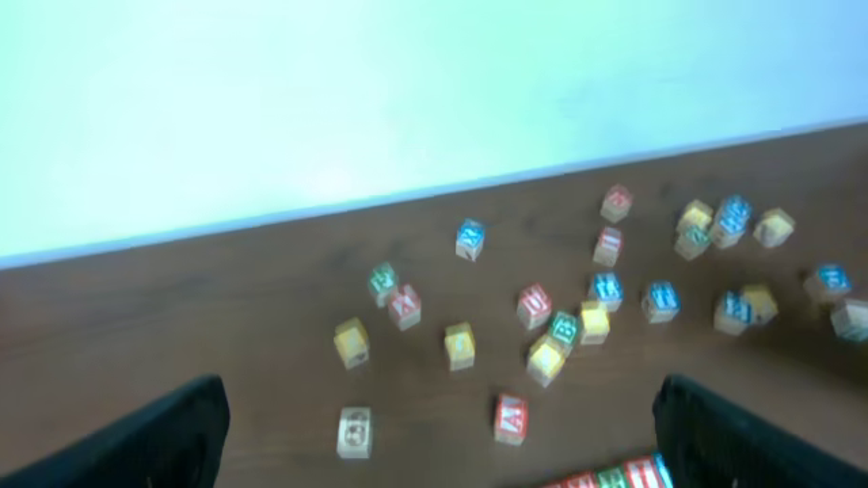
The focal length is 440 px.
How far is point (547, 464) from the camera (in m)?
0.453
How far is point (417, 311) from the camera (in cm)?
54.6
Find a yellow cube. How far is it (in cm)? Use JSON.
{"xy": [350, 336], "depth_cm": 51.6}
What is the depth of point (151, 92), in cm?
50.0
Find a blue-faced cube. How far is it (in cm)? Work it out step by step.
Location: (471, 232)
Edge pixels: (464, 258), (476, 221)
Apparent size = √((476 − 464)² + (258 − 221)²) = 39 px
True size ≈ 5.6 cm
Depth = focal length × true size / apparent size = 440 × 5.6 / 39 = 63.2 cm
